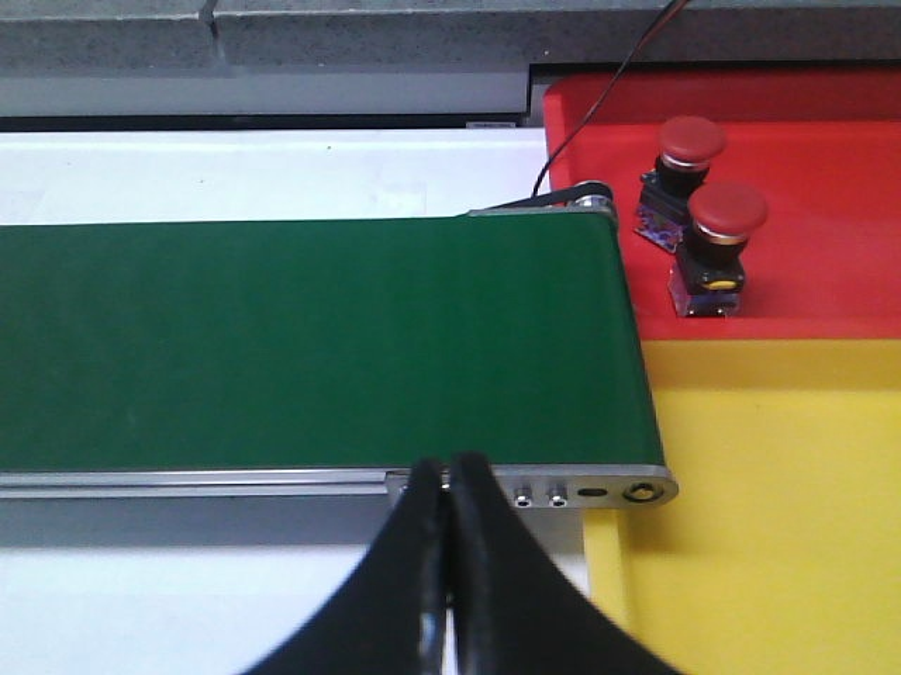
<question>Compared with 7 cm, is the round red mushroom-capped button located at 693,139 wider? (Y/N)</question>
<answer>N.</answer>
<question>Would getting the red plastic tray located at 814,134 to the yellow tray located at 767,570 involve moving it closer to the camera or farther from the camera?</question>
<answer>Closer.</answer>
<question>Considering only the vertical axis of the image, is the yellow tray located at 767,570 down or up from the red plastic tray located at 814,134?</question>
<answer>Down.</answer>
<question>On the screen, to get to the round red mushroom-capped button located at 693,139, which vertical direction does the yellow tray located at 767,570 need to take?</question>
<answer>Up.</answer>
